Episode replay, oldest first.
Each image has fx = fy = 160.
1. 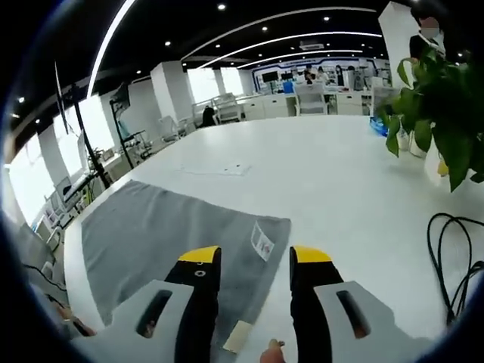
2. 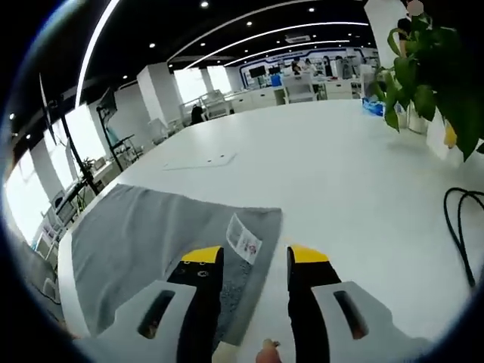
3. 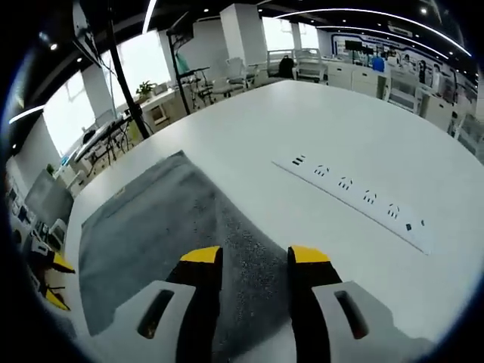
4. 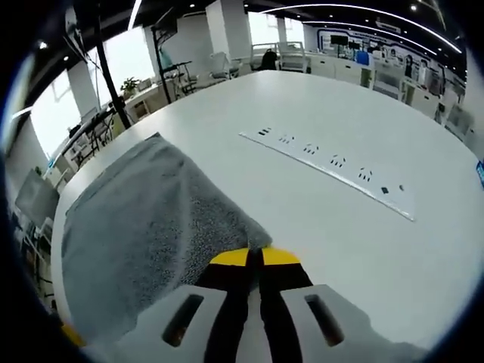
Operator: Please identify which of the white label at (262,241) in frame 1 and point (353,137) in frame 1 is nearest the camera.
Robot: The white label at (262,241) in frame 1
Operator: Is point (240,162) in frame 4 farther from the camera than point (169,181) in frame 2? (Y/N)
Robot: N
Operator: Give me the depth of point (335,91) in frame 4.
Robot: 41.1 centimetres
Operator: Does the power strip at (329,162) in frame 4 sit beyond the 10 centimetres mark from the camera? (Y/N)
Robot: Y
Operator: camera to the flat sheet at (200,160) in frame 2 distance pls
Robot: 41.4 centimetres
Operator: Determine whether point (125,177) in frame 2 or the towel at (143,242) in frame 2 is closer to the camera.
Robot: The towel at (143,242) in frame 2
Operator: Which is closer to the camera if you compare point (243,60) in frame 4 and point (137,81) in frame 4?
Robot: Point (137,81) in frame 4
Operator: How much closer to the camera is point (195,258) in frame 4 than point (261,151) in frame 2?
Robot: 24.0 centimetres
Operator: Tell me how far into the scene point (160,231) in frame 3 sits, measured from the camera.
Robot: 18.6 centimetres
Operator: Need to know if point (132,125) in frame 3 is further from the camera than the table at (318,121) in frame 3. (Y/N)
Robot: Y
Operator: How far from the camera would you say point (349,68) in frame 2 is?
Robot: 206.2 centimetres
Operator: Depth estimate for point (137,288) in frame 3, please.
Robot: 12.2 centimetres
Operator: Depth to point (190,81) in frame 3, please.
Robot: 184.5 centimetres
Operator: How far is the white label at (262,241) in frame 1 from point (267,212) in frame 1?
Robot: 6.5 centimetres
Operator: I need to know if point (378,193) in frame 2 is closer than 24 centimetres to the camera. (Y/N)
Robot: Y
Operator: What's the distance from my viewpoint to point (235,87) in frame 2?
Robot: 566.7 centimetres
